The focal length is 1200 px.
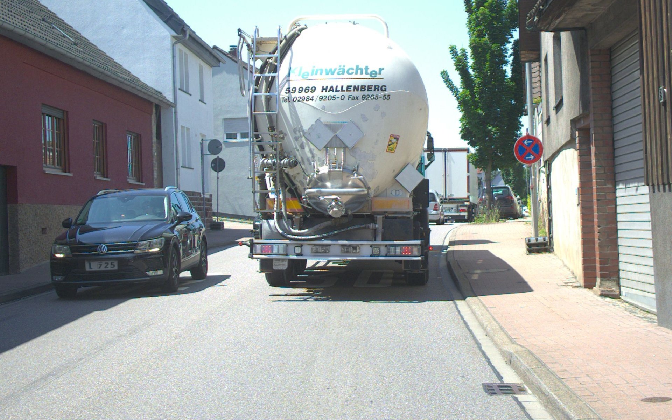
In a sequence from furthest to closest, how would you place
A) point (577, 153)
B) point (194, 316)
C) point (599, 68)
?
point (577, 153)
point (599, 68)
point (194, 316)

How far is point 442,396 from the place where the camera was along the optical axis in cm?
885

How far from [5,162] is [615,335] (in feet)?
48.4

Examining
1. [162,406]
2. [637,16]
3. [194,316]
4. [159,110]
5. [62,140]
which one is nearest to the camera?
[162,406]

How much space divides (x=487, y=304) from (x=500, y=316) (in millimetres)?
1490

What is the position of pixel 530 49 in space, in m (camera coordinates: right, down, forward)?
(7.45, -5.86, 45.36)

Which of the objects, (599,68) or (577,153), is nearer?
(599,68)

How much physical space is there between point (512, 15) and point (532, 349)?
1387 inches

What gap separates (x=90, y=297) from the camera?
18.2 meters

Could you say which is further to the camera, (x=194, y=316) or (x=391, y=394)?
(x=194, y=316)

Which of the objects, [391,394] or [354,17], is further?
[354,17]

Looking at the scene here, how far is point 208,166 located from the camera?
46288 mm

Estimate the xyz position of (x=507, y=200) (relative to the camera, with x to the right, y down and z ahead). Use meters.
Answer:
(7.93, -0.24, 54.72)

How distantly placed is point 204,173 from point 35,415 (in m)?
37.4

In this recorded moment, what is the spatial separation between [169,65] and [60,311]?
26426 millimetres

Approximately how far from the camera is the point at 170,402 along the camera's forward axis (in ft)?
28.1

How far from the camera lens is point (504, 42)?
1754 inches

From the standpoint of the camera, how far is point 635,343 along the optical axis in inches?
412

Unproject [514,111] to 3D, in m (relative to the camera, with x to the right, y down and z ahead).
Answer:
(6.70, -3.48, 44.42)

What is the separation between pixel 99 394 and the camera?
8800 mm

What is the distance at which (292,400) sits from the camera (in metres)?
8.67

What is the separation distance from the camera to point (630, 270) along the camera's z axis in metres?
15.2

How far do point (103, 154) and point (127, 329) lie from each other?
58.2 feet
